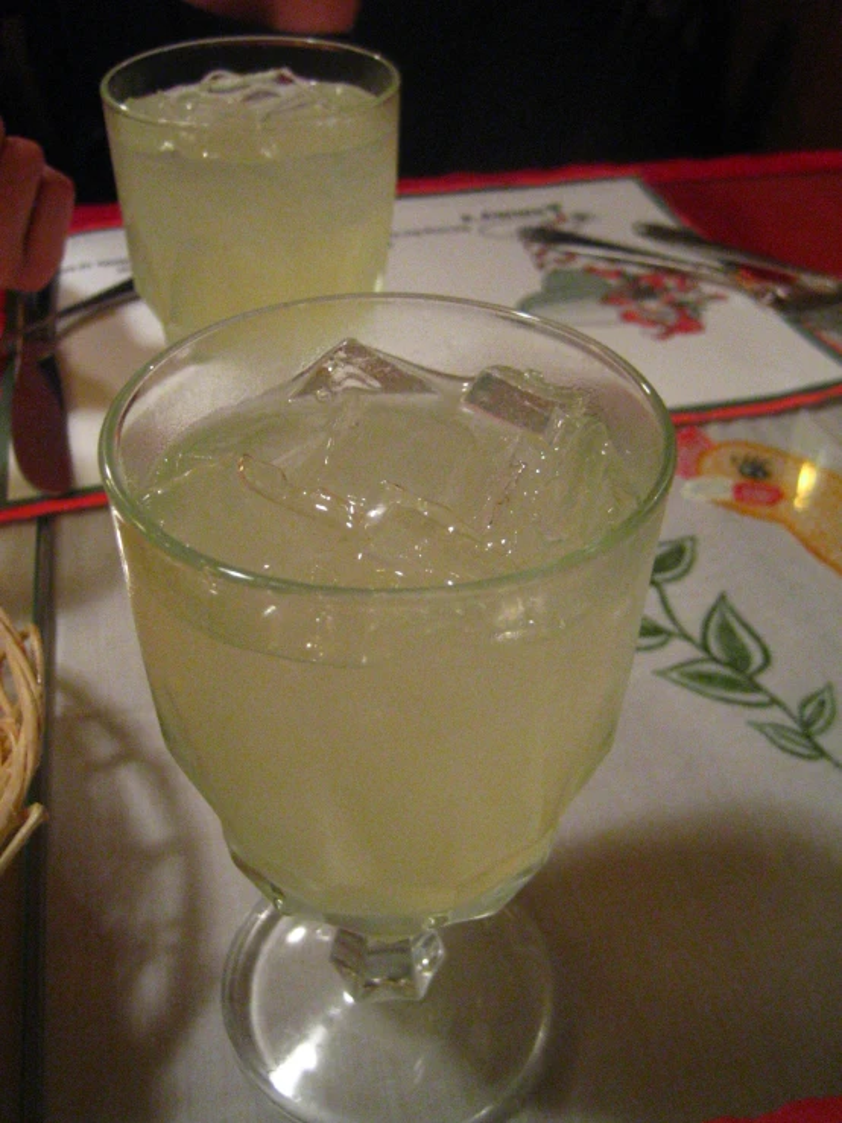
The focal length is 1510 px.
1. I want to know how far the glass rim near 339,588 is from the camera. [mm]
212
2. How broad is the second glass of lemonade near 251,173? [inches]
3.0
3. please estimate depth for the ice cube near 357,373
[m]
0.273
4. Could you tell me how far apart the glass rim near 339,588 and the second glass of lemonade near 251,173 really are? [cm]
18.5
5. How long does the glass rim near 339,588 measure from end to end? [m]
0.086
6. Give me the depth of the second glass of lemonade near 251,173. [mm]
366
